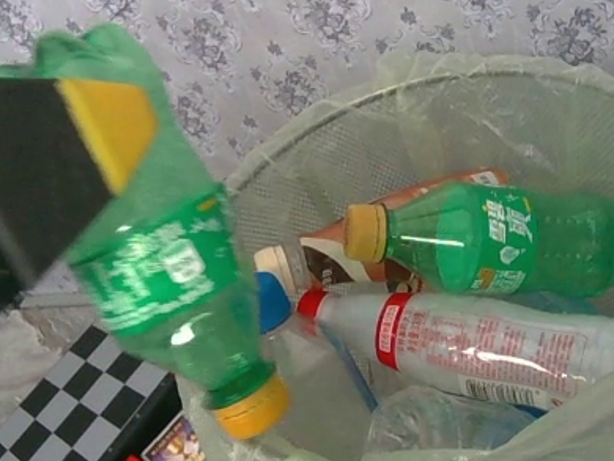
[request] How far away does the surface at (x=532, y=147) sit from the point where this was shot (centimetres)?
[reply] About 37.1 centimetres
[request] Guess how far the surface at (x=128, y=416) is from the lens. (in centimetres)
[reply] About 61.8 centimetres
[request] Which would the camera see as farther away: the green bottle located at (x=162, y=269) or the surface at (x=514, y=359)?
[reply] The surface at (x=514, y=359)
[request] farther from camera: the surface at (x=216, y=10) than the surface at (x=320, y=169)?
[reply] Yes
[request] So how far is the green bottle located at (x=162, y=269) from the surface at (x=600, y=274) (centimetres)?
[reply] About 23.9 centimetres
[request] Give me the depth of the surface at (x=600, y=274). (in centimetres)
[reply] About 32.3 centimetres
